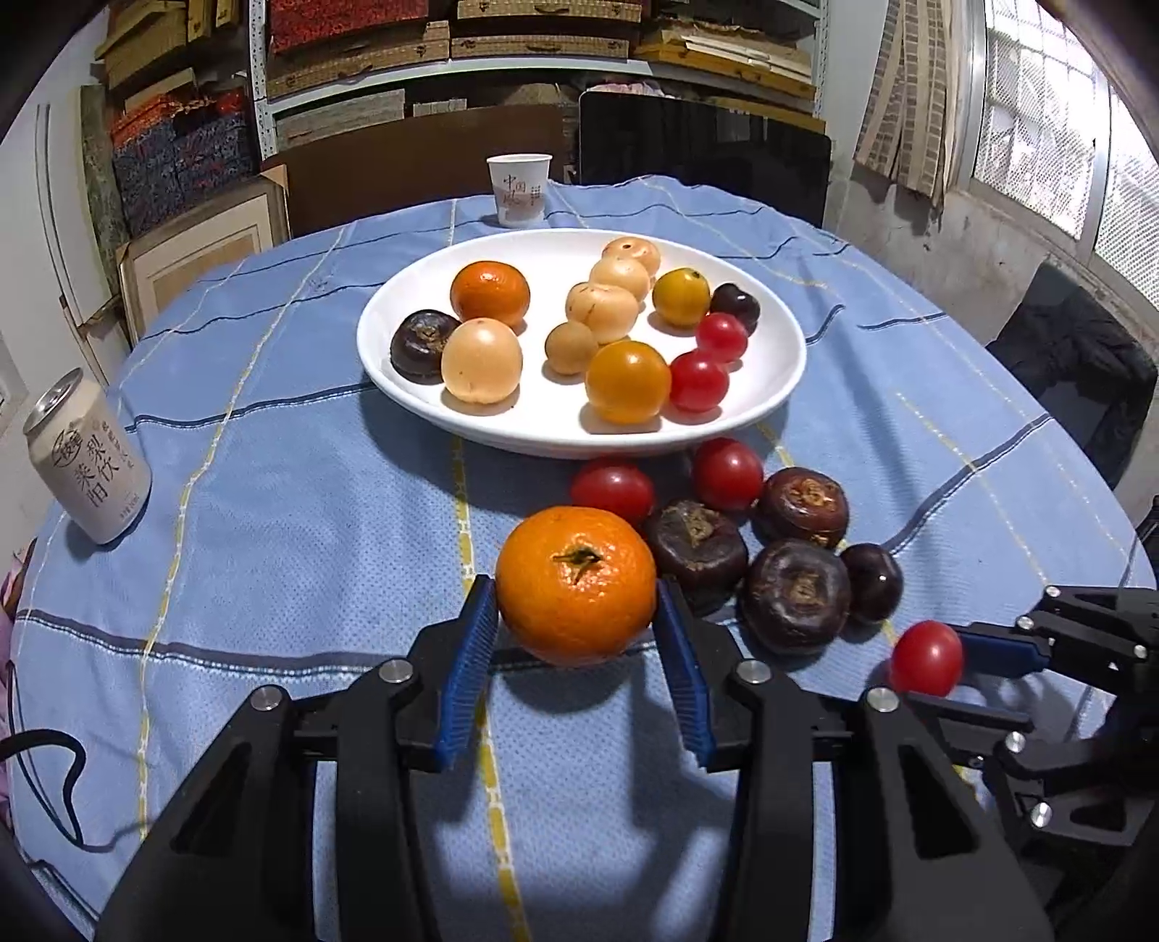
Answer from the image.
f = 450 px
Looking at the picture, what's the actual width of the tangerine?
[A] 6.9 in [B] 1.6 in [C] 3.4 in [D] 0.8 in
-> B
